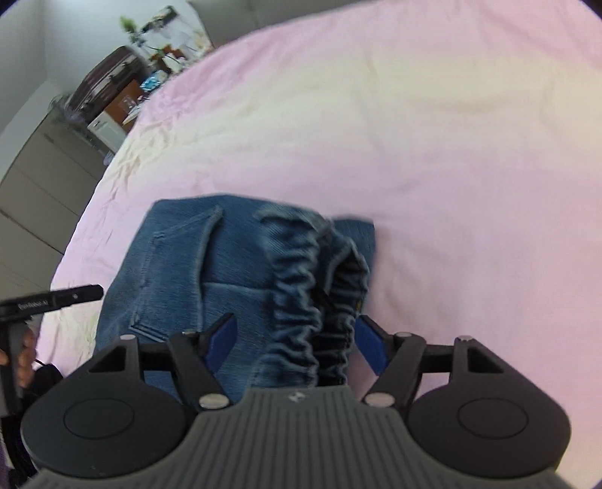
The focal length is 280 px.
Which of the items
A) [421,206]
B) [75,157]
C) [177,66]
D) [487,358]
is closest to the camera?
[487,358]

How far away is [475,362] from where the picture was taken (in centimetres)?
7.4

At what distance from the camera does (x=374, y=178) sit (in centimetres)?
28.7

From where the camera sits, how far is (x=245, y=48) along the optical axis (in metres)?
0.558

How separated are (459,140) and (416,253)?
0.146m

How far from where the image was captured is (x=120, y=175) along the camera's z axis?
60.8 centimetres

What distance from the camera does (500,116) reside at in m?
0.244

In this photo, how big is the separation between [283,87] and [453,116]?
307 millimetres

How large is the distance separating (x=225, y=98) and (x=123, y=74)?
134.7 centimetres

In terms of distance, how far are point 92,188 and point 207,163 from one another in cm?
260.8

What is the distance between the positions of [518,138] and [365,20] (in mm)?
435

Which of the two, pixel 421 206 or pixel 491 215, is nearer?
pixel 491 215

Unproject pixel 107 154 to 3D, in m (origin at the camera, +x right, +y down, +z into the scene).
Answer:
(-1.771, -0.891, 2.021)

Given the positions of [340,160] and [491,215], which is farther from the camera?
[340,160]

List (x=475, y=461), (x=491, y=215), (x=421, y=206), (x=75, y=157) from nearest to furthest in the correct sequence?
1. (x=475, y=461)
2. (x=491, y=215)
3. (x=421, y=206)
4. (x=75, y=157)

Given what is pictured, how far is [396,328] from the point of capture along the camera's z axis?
8.27 inches

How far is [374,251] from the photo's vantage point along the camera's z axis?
244mm

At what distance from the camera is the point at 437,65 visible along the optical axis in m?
0.318

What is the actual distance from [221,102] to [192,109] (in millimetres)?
109

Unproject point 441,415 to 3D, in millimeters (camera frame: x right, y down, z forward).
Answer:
(31, 37, 50)

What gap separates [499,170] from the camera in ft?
0.730

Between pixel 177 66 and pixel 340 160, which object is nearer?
pixel 340 160

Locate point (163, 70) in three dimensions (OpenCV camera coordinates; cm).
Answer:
(-79.6, -104.7, 124.3)
